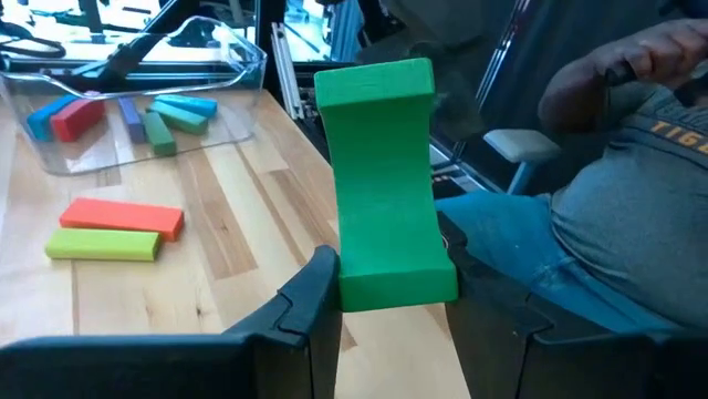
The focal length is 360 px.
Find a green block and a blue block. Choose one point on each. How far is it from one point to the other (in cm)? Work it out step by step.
Green block: at (374, 98), depth ≈ 8.9 cm
Blue block: at (200, 105), depth ≈ 39.7 cm
Offset in the image plane ≈ 19.7 cm
Depth offset = 39.7 − 8.9 = 30.8 cm
Straight-line distance = √(offset in the image plane² + depth offset²) = √(19.7² + 30.8²) = 36.6 cm
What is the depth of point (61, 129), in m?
0.325
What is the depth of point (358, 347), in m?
0.277
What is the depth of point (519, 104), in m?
1.870
